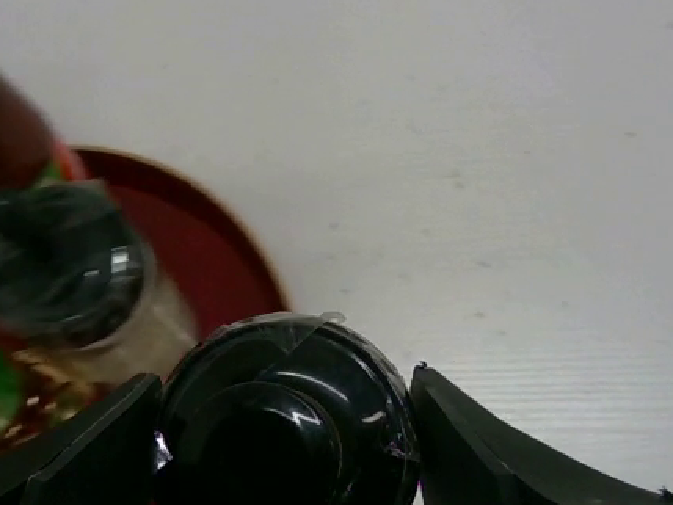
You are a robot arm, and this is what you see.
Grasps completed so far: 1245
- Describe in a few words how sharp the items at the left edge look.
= Blurry and out of focus
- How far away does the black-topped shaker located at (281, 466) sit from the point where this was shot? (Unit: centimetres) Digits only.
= 10.7
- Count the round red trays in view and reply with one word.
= One
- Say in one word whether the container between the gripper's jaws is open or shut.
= Shut
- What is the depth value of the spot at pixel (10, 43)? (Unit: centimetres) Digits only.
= 42.6
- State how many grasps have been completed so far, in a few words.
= 1245 grasps
